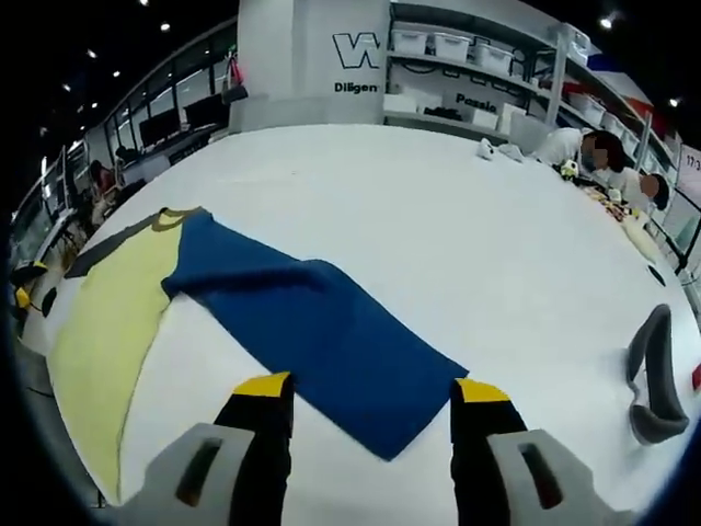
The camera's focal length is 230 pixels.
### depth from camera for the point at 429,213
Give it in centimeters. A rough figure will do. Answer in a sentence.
Relative to the camera, the point at 429,213 sits at a depth of 30 cm.

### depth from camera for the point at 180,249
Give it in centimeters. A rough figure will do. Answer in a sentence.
Along the camera's viewing axis, the point at 180,249 is 25 cm out.

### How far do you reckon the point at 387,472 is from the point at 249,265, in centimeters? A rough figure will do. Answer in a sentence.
The distance of the point at 387,472 from the point at 249,265 is about 22 cm.

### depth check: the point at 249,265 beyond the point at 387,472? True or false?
True

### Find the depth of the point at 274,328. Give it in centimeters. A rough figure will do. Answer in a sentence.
The z-distance from the camera to the point at 274,328 is 18 cm.

